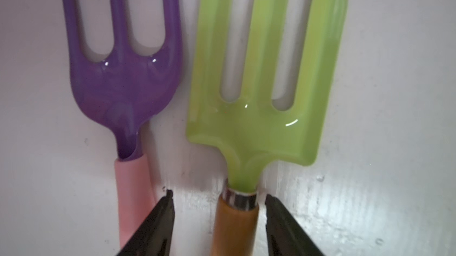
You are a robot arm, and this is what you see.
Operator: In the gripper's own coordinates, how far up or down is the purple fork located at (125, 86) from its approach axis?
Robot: 51 mm up
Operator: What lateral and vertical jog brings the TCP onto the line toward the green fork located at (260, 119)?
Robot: 22 mm right / 40 mm up
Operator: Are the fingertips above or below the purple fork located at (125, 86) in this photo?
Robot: below
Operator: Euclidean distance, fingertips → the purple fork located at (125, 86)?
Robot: 80 mm
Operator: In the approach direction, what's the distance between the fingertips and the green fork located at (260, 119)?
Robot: 17 mm
